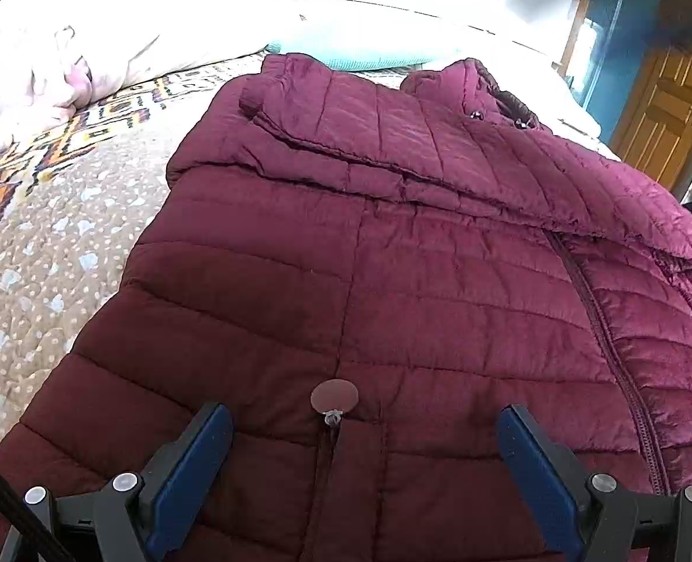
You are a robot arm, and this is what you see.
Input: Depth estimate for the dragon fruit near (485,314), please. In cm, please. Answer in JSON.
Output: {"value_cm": null}
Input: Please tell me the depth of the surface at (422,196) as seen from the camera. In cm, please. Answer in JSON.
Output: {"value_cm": 21.4}
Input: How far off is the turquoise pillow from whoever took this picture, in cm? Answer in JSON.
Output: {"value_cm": 66.3}
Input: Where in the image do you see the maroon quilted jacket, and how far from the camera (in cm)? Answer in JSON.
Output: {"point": [428, 280], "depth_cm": 17.1}
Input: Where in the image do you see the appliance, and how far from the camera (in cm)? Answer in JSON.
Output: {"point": null, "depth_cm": null}
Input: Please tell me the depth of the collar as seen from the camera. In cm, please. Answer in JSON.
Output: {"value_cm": 44.8}
